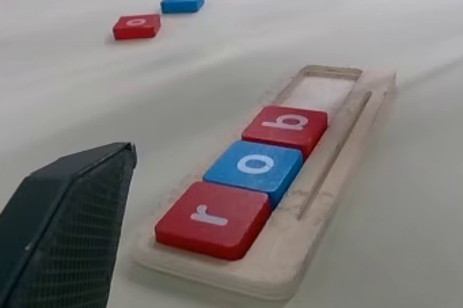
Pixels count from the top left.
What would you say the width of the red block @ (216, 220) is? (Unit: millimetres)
35 millimetres
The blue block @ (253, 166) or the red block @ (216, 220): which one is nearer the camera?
The red block
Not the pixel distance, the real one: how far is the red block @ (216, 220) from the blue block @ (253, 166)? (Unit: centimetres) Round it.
4 centimetres
